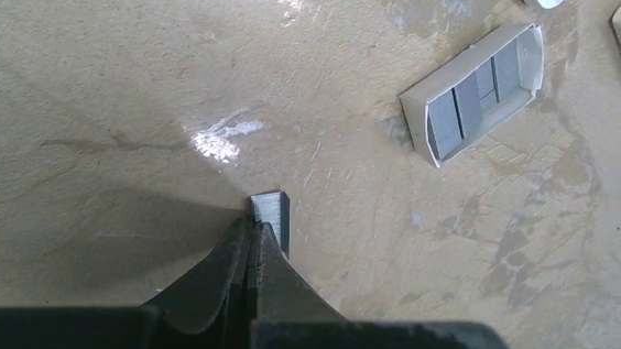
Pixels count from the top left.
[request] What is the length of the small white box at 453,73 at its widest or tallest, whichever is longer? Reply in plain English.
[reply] Approximately 6.2 centimetres.
